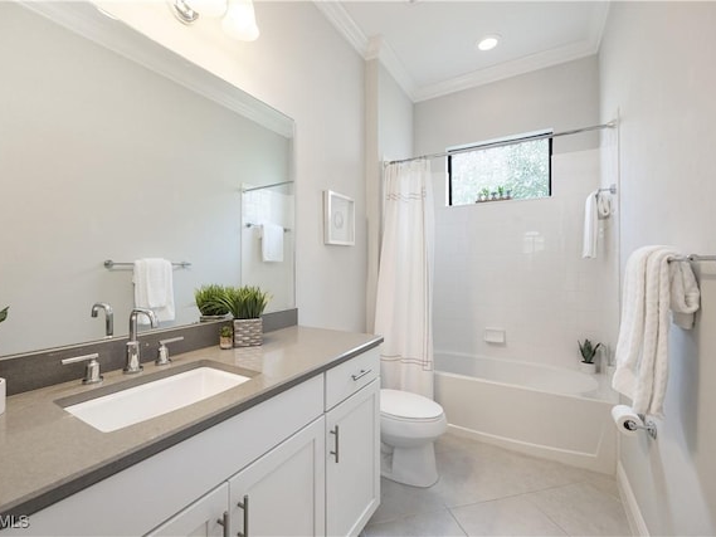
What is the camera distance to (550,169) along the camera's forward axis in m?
2.78

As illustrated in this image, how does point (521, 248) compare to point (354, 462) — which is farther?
point (521, 248)

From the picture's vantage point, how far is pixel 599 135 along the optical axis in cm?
258

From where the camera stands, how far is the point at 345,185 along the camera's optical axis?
228 centimetres

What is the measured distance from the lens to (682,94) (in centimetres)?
111

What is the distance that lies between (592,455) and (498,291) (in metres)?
1.29

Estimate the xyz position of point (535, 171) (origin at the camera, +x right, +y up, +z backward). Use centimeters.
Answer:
(146, 80, -286)

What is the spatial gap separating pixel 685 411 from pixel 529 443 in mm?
1278

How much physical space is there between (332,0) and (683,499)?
9.05 feet

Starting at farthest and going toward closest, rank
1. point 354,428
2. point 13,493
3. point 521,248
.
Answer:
point 521,248
point 354,428
point 13,493

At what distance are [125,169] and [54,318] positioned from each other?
52 cm

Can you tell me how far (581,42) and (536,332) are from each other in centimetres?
219

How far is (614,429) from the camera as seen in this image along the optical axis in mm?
1974

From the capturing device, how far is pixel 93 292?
1.02 meters

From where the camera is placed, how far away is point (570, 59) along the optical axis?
2642 mm

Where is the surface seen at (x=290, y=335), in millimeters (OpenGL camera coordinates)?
(-327, -317, -1592)

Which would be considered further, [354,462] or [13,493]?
[354,462]

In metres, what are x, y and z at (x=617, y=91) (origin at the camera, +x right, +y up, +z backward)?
(1.47, 1.01, -1.98)

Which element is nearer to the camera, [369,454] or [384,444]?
[369,454]

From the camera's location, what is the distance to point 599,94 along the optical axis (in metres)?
2.55

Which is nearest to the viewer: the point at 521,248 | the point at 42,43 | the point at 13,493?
the point at 13,493

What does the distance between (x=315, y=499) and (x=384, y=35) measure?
8.92 ft

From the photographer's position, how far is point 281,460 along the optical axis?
3.12 ft
